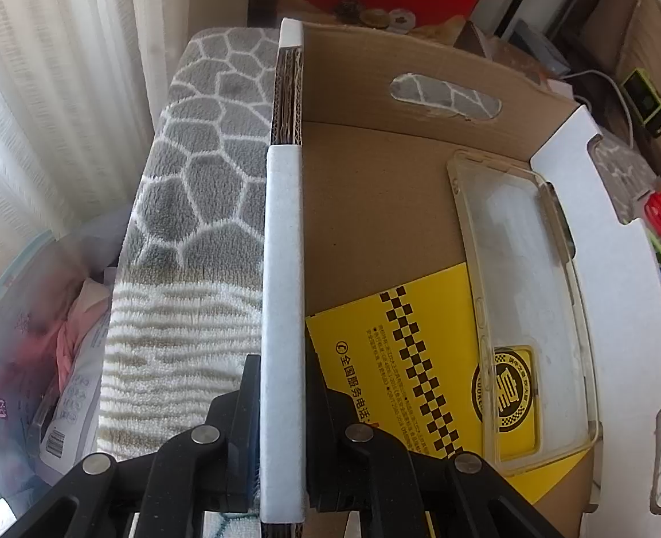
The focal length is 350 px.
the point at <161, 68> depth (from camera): 228 millimetres
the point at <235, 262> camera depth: 140 millimetres
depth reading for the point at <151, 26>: 190 millimetres
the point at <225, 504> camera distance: 59 millimetres
